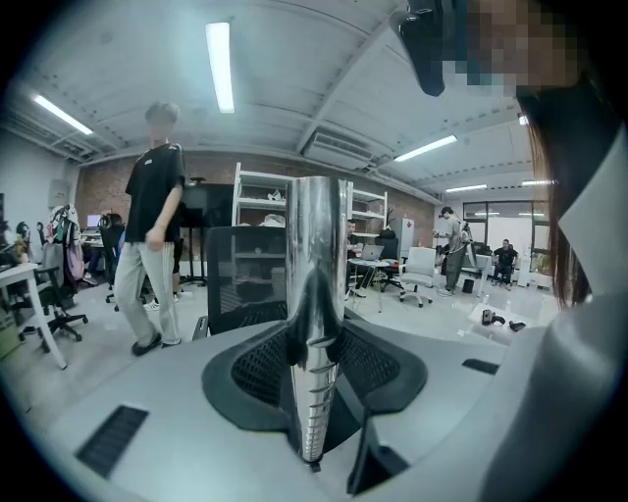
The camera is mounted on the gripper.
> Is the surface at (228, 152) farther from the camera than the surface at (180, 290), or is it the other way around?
surface at (228, 152)
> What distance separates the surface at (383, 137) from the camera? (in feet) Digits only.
7.9
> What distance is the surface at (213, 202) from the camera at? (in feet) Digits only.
6.9
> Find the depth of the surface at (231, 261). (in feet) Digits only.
1.8
